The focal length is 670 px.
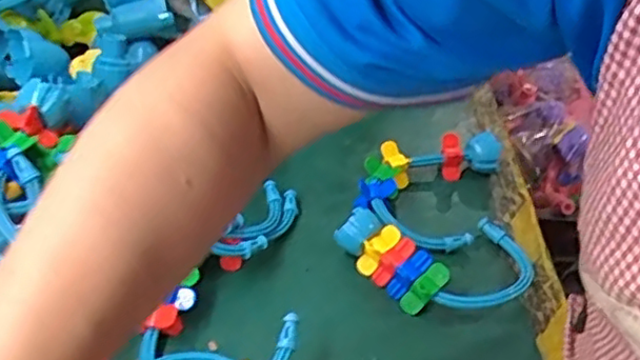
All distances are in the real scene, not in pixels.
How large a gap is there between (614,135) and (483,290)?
0.452m

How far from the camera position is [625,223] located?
0.240m

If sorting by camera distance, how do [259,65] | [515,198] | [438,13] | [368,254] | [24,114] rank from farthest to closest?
[515,198]
[368,254]
[24,114]
[259,65]
[438,13]

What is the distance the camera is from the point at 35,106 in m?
0.604

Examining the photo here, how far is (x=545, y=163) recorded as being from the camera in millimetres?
1276

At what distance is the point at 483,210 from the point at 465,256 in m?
0.086

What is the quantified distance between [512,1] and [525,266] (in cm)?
46.6

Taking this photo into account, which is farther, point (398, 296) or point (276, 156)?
point (398, 296)

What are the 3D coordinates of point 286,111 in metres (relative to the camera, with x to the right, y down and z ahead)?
(-0.015, -0.032, 0.304)

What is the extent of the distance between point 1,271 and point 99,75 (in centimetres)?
48.8

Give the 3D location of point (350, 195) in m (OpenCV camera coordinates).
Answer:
(0.034, 0.017, 0.745)

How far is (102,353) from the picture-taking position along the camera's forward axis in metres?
0.238

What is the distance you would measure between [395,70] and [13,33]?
0.554 meters

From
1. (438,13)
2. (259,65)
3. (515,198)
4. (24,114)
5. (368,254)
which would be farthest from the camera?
(515,198)

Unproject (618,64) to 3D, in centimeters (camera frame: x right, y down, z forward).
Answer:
(10.9, -4.2, 24.4)

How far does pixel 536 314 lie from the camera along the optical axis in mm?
654

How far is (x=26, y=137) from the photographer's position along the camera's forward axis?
58.6 cm

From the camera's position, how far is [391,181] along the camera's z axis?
0.748 m

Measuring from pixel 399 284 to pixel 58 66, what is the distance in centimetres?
40.6

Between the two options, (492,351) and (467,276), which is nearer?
(492,351)

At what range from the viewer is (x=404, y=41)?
25.8cm

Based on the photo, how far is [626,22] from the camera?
0.231 meters

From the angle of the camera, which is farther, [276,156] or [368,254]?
[368,254]
